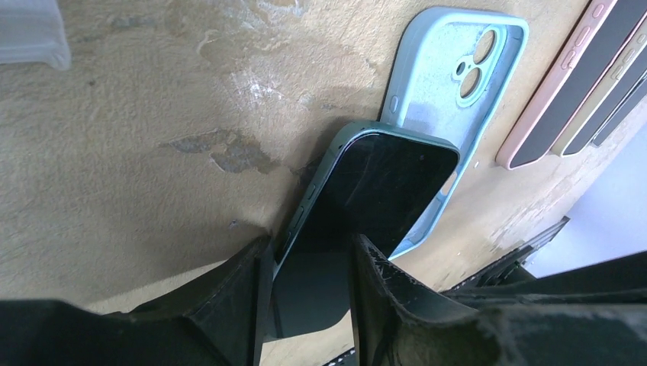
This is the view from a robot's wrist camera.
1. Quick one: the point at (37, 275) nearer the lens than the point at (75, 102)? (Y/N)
N
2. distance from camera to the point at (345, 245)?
6 inches
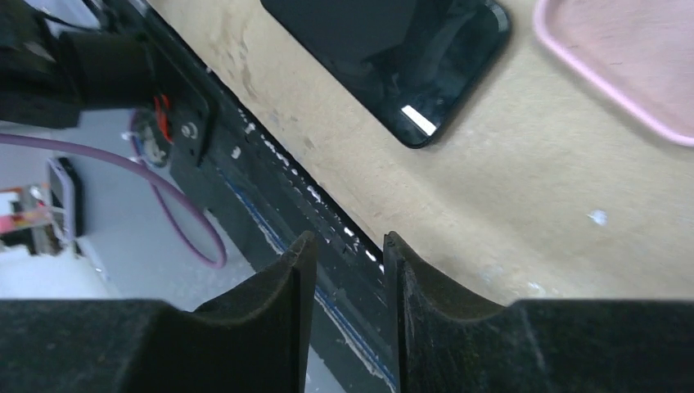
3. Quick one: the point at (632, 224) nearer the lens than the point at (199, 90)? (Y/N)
Y
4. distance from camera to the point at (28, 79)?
9 inches
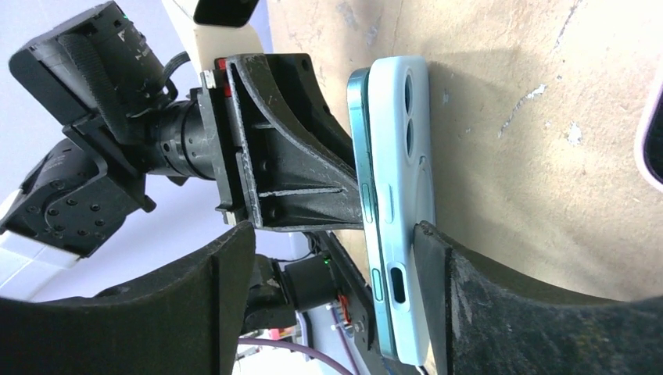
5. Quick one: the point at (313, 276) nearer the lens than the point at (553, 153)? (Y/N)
N
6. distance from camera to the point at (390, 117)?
5 inches
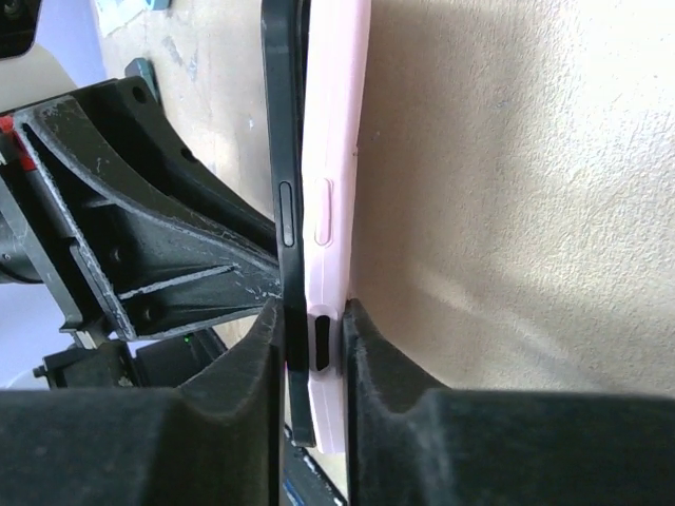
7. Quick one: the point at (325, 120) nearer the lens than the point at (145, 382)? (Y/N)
Y
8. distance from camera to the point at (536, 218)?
5 inches
